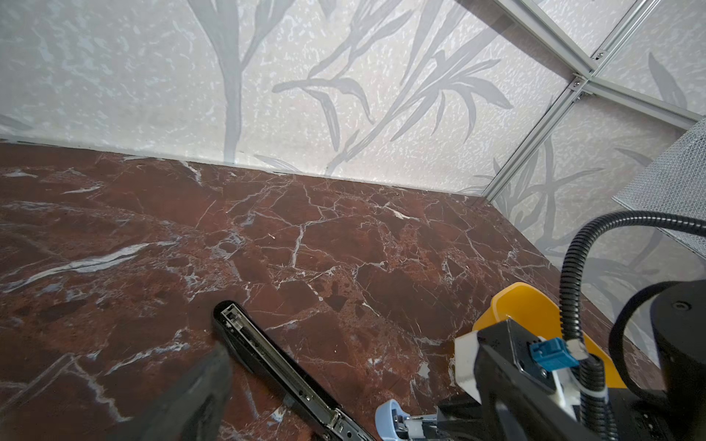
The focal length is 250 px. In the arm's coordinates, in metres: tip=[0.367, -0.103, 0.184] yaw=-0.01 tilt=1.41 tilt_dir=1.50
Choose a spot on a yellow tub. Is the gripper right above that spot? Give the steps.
Yellow tub: pixel (520, 304)
Going straight down, the gripper lands: below the picture
Offset right in the picture ~ 0.356 m
Offset up in the picture ~ 0.204 m
Picture right, in the arm's axes = (cos(yaw), sin(yaw)) = (cos(-0.01), sin(-0.01)) = (1.000, -0.010)
Picture up, in the arm's axes = (-sin(yaw), cos(yaw)) = (0.010, 1.000)
Move = offset right * picture right + offset up * picture up = 0.356 * (1.000, -0.010) + 0.204 * (0.010, 1.000) = (0.358, 0.200) m
Goal = tip + move = (0.367, -0.103) + (0.358, 0.200) = (0.725, 0.097) m
Distance to move = sqrt(0.358**2 + 0.200**2) = 0.410 m
Lined up (within 0.02 m)? 0.410 >= 0.02, so no
